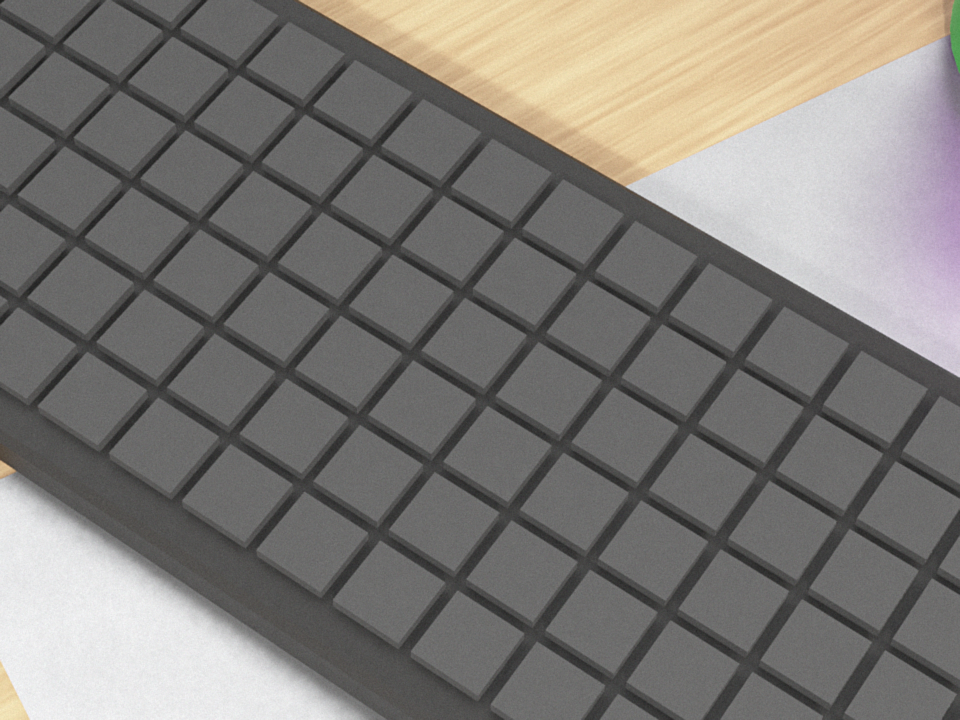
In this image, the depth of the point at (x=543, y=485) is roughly 459 millimetres.
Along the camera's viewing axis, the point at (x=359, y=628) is 446 millimetres out.
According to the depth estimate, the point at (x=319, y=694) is 453 millimetres from the camera.
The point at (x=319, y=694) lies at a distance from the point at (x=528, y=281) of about 99 millimetres.
